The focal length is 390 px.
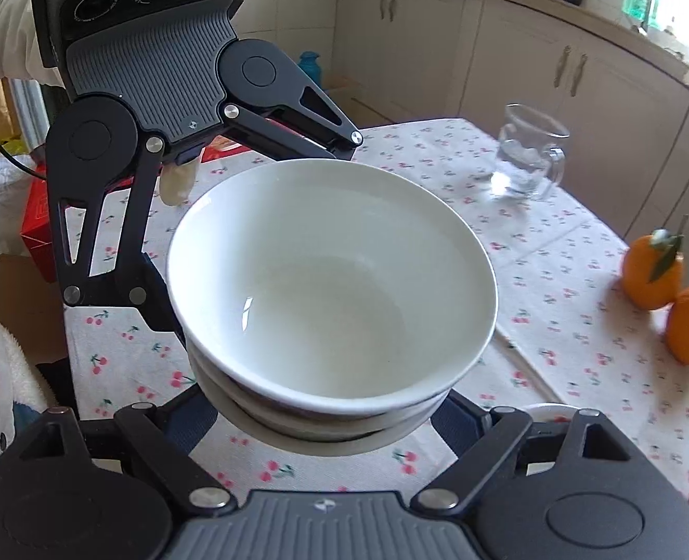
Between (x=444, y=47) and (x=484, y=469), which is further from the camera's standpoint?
(x=444, y=47)

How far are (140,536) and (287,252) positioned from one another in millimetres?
118

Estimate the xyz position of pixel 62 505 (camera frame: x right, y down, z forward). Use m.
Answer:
(-0.045, 0.036, 0.041)

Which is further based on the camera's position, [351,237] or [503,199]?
[503,199]

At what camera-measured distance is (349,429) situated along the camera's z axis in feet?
0.293

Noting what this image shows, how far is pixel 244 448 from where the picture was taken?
202 millimetres

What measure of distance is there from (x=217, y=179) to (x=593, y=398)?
40.6cm

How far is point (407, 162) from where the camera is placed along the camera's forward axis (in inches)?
17.59

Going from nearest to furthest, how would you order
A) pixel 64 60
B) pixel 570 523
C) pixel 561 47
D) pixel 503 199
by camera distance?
pixel 570 523
pixel 64 60
pixel 503 199
pixel 561 47

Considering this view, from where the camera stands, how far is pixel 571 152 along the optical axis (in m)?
0.986

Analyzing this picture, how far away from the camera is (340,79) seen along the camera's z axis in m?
1.726

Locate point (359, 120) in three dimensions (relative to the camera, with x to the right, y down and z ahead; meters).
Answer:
(0.076, -0.777, 1.778)

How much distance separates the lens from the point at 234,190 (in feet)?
0.431

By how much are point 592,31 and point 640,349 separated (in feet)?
3.108

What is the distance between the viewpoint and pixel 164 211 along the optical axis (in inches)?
13.31

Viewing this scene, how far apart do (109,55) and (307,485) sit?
23.4cm

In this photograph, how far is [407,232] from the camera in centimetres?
14.9

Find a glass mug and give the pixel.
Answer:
[531,152]
